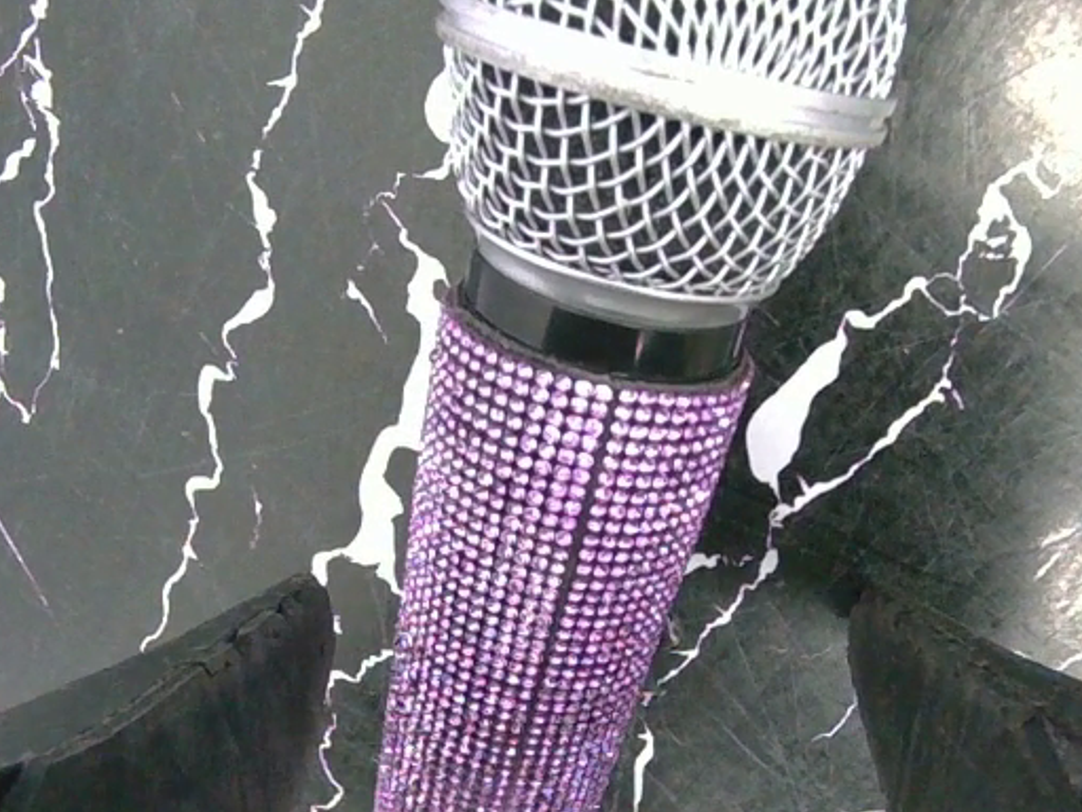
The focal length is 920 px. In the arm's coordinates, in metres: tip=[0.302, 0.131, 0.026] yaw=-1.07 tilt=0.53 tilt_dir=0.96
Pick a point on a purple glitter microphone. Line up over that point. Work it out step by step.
Purple glitter microphone: pixel (673, 100)
Going straight down, the gripper lands at: (587, 599)
Offset right in the picture ≈ 0.019 m
Offset up in the picture ≈ 0.075 m
Picture right, in the arm's axes = (cos(yaw), sin(yaw)) = (cos(-1.07), sin(-1.07)) = (0.480, -0.877)
Picture up, in the arm's axes = (-sin(yaw), cos(yaw)) = (0.877, 0.480)
Move = offset right × picture right + offset up × picture up = 0.019 × (0.480, -0.877) + 0.075 × (0.877, 0.480) = (0.075, 0.019) m
Target = tip + move = (0.302, 0.131) + (0.075, 0.019) = (0.377, 0.150) m
Length of the move = √(0.075² + 0.019²) = 0.077 m
Lined up before moving (within 0.02 m)? 0.077 ≥ 0.02, so no
